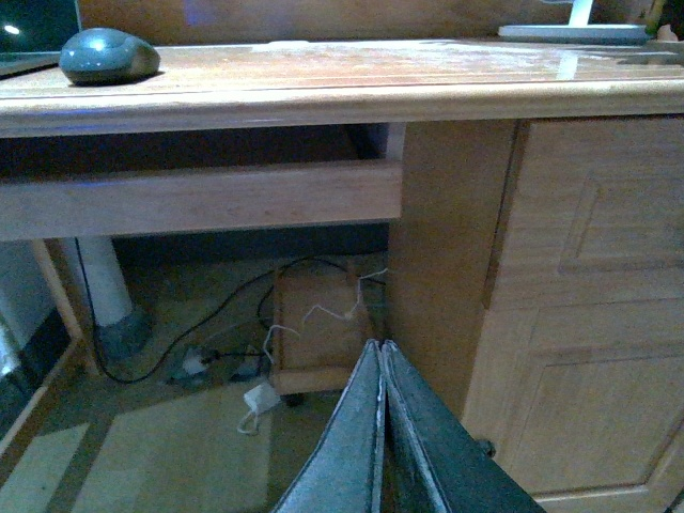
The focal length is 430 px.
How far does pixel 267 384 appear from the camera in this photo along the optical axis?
3.475ft

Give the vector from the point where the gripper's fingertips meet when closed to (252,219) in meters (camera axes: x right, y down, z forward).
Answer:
(-0.078, -0.055, 0.233)

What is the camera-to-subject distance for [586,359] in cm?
49.7

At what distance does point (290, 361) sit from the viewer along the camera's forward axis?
103.3cm

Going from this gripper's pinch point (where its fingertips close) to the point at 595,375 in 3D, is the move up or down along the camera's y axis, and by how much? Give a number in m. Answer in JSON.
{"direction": "down", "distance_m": 0.117}

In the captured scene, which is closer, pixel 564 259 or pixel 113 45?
pixel 113 45

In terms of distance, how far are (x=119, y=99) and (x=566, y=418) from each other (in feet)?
2.014

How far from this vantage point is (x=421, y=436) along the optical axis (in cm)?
7.0

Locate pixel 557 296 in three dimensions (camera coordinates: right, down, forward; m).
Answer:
(0.222, 0.036, 0.437)

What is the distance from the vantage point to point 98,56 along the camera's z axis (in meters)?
0.323

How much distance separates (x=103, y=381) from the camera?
1.084 metres

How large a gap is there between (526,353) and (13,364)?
1.033m

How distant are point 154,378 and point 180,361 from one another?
7.7cm

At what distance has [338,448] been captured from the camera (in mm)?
67

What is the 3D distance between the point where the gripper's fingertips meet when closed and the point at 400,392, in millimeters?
20

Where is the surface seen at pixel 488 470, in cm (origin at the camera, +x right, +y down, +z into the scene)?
(2.2, 3.1, 6.3)

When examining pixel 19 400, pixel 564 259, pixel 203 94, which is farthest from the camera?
pixel 19 400

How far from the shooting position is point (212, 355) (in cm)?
114.5

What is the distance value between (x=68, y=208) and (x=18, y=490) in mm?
846

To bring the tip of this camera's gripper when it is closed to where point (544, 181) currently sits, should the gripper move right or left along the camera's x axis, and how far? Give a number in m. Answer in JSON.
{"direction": "right", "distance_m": 0.166}

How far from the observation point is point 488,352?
18.82 inches

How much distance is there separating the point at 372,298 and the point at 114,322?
0.711 m

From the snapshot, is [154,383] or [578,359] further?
[154,383]

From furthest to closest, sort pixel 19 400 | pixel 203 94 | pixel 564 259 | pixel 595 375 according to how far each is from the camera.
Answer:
pixel 19 400 > pixel 595 375 > pixel 564 259 > pixel 203 94

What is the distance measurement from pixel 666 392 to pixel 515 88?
0.482 m

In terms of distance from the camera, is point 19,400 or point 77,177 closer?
point 77,177

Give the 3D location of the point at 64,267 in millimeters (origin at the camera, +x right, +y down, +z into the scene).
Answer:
(-635, 14, 966)
